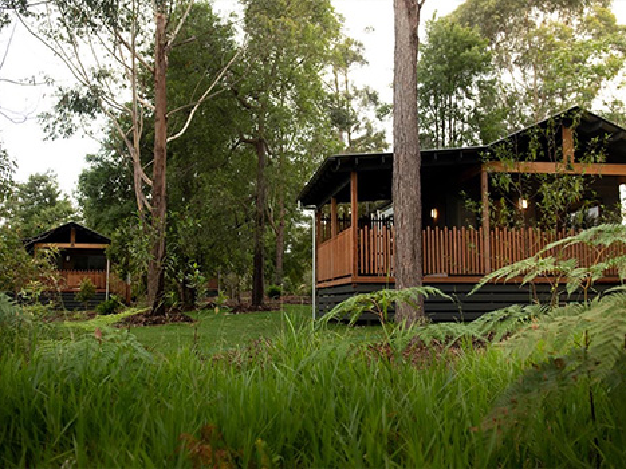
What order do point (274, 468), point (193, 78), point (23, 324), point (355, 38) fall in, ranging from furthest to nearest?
point (355, 38) → point (193, 78) → point (23, 324) → point (274, 468)

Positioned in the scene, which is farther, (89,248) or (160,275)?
(89,248)

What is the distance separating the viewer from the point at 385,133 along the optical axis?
129ft

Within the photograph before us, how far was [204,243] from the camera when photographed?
20.6m

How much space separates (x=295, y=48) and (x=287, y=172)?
507cm

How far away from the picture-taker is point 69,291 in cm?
3055

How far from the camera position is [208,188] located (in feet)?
71.6

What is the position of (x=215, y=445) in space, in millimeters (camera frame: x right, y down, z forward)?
(-289, 624, 1844)

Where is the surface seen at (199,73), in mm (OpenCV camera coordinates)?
(-3992, -5657, 21838)

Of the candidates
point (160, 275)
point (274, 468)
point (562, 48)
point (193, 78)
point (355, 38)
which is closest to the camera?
point (274, 468)

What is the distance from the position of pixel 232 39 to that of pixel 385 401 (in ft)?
69.1

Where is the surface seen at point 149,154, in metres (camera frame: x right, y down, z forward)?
(-7.06, -3.44, 26.85)

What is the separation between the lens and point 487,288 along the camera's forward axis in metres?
13.5

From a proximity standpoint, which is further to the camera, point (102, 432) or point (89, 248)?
point (89, 248)

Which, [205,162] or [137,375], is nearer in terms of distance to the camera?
[137,375]

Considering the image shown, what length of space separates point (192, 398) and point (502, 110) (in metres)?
29.9

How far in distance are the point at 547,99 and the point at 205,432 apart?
32949 mm

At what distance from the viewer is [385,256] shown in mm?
13194

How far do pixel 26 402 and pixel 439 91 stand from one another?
30.1m

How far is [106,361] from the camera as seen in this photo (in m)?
2.52

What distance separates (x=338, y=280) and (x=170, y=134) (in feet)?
39.9

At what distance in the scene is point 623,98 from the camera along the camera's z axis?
28447mm

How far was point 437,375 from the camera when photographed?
8.87 ft
